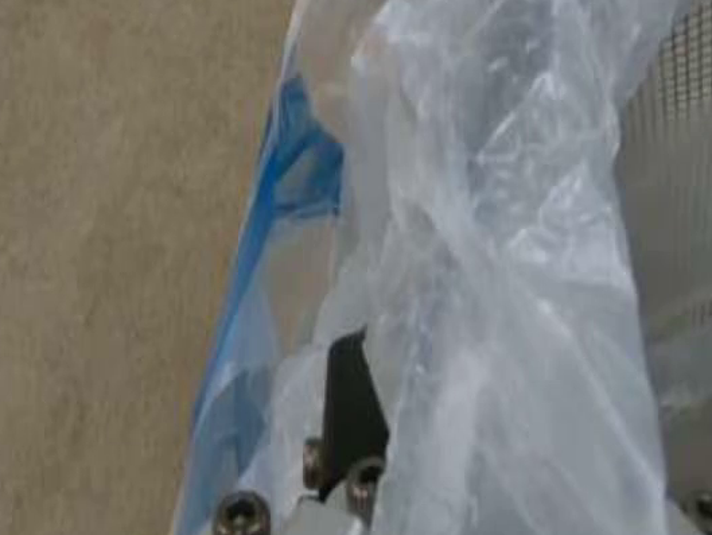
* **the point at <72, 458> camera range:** 17.6 inches
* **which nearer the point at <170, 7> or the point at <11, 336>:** the point at <11, 336>
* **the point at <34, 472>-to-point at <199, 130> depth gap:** 3.2 inches
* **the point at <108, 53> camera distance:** 21.3 inches
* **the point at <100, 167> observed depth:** 20.1 inches
